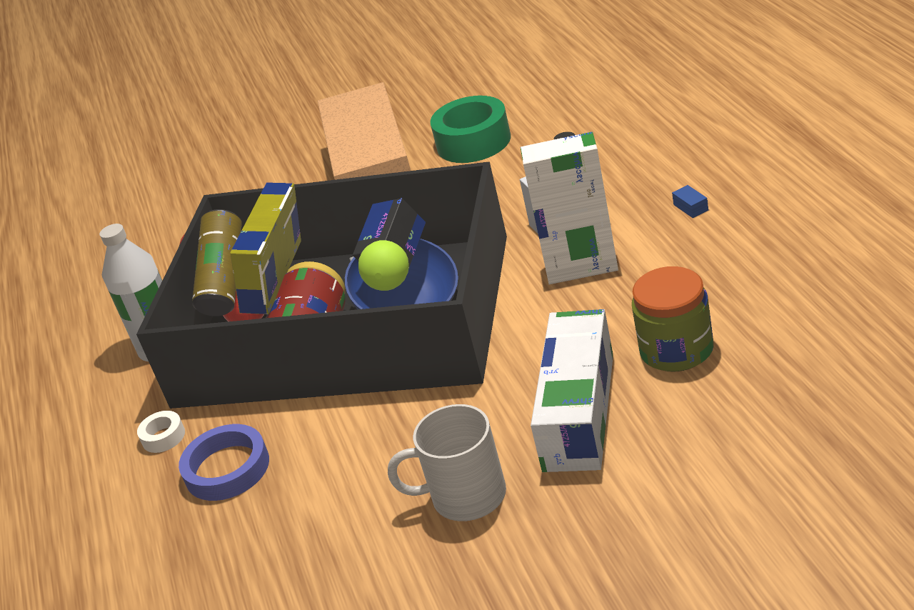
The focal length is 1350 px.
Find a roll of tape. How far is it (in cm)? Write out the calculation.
Location: (470, 128)
Endpoints: (434, 138), (507, 120)
Size in pixels = √((507 - 434)² + (138 - 120)²) = 75 px
True size ≈ 11.1 cm
Depth = focal length · true size / size in pixels = 1350 · 11.1 / 75 = 199.8 cm
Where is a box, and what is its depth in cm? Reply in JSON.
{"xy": [265, 248], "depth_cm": 160.8}
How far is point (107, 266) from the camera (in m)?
1.69
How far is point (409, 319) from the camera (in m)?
1.54
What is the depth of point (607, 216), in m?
1.66
